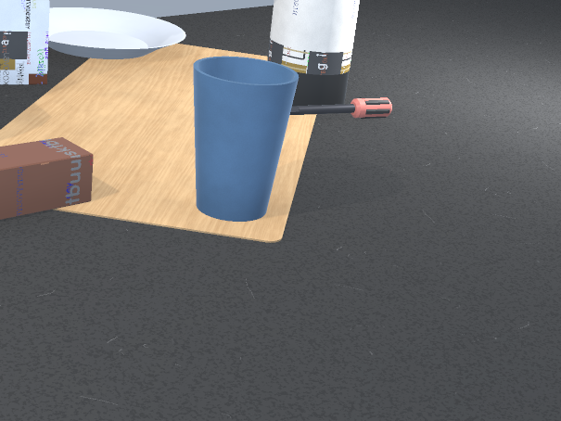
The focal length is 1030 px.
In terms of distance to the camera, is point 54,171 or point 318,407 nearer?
point 318,407

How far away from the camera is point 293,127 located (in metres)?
1.01

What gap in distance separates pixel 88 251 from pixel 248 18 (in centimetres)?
83.7

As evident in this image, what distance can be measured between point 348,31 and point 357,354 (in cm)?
51.8

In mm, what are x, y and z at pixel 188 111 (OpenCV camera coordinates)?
(-91, -98, 1019)

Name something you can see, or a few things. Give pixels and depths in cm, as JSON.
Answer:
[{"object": "cup", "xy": [239, 133], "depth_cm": 74.0}, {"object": "plate", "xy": [108, 32], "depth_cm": 126.8}, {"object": "screwdriver", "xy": [354, 108], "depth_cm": 105.6}]

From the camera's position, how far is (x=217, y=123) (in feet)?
2.43

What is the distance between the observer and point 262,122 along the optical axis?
740mm

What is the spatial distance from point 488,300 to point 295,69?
0.43 metres

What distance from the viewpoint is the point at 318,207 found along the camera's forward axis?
2.709 feet

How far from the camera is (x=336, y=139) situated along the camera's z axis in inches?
39.21

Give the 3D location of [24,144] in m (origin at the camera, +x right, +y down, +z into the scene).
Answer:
(-0.190, -0.049, 0.764)

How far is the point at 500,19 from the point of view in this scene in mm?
1710

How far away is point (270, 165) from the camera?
2.512 ft

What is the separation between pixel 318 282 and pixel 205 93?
0.16 meters

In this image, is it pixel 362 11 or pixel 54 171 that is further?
pixel 362 11

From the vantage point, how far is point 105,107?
100.0 cm
